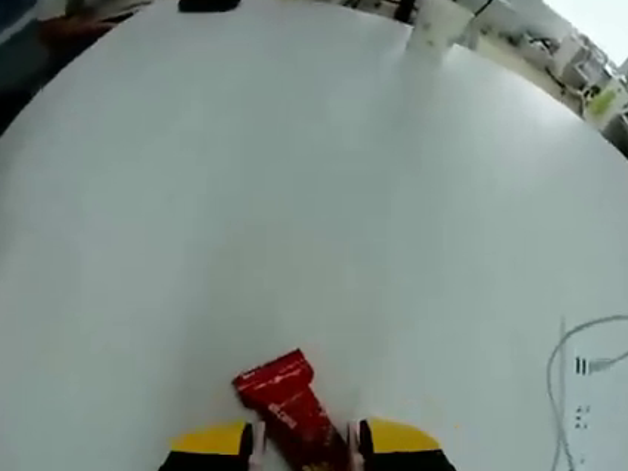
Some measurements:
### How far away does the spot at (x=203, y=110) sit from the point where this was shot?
0.231 m.

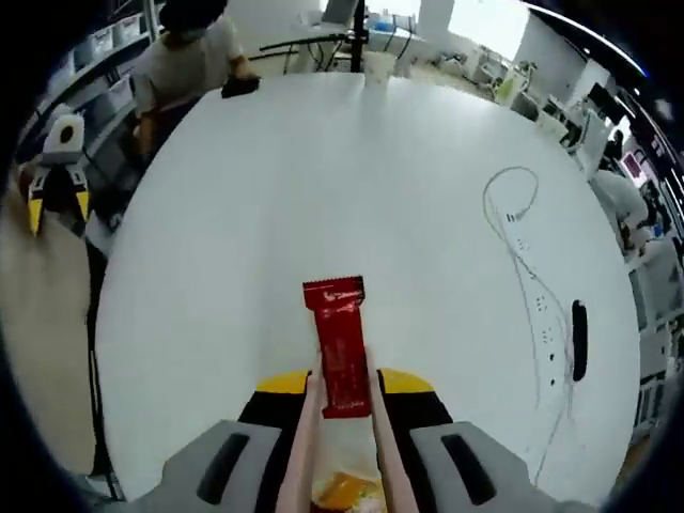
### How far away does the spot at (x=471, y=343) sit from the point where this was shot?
0.184 m.

